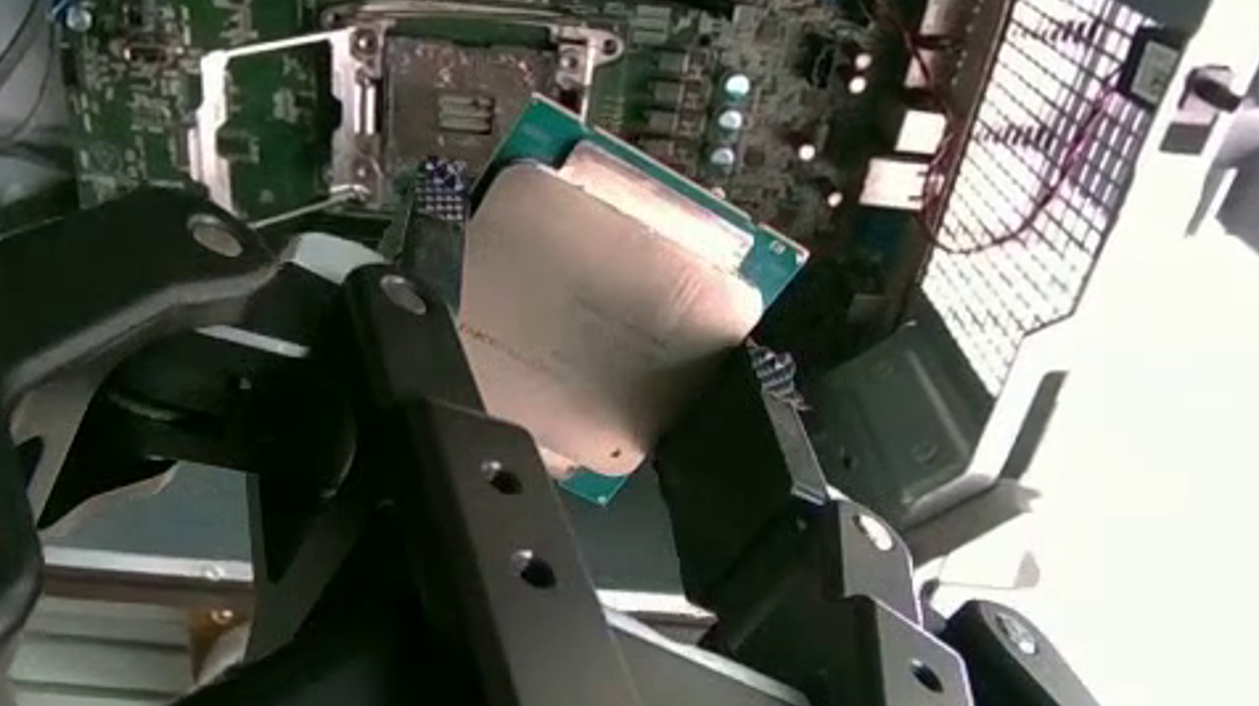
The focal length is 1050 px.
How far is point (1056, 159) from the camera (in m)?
0.280
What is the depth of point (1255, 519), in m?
0.498
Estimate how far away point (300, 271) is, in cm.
11.7
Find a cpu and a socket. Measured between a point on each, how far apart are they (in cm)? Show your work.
Cpu: pixel (625, 297), depth ~ 14.2 cm
Socket: pixel (450, 96), depth ~ 36.8 cm
Offset in the image plane ~ 9.6 cm
Depth offset = 36.8 - 14.2 = 22.6 cm
Total distance = sqrt(offset in the image plane**2 + depth offset**2) = sqrt(9.6**2 + 22.6**2) = 24.6 cm
